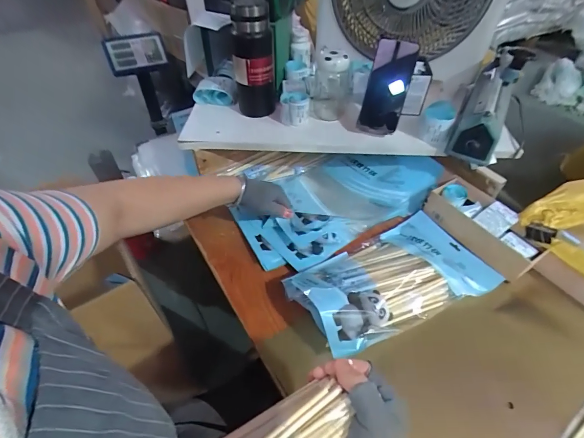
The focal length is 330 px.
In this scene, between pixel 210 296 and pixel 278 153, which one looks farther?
pixel 210 296

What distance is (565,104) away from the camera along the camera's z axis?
183.0 centimetres

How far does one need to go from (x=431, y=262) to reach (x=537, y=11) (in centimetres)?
238.6

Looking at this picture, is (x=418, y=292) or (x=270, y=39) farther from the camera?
(x=270, y=39)

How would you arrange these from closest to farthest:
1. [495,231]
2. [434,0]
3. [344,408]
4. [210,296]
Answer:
[344,408]
[495,231]
[434,0]
[210,296]

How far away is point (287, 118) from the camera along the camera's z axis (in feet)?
2.314

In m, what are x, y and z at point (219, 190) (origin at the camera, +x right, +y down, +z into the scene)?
(-0.113, -0.044, 0.513)

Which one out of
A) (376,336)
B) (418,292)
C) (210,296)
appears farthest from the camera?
(210,296)

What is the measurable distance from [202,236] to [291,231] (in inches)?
6.97

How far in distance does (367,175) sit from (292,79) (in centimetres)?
27.8

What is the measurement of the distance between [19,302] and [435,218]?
642mm

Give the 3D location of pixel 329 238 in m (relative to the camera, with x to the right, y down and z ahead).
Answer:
(0.071, 0.038, 0.625)

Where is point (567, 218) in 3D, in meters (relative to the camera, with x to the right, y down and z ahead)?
(0.515, 0.000, 0.614)

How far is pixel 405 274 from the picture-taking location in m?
0.539

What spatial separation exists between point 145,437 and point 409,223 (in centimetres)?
55.9

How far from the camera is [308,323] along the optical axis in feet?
1.696

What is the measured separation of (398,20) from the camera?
747 mm

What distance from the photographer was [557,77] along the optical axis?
202.7 cm

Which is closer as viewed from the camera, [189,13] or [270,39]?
[270,39]

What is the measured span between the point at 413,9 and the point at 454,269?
0.542 metres

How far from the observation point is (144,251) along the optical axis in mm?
1168

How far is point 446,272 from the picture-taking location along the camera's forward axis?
54.9 cm

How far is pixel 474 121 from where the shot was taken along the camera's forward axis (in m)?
0.592
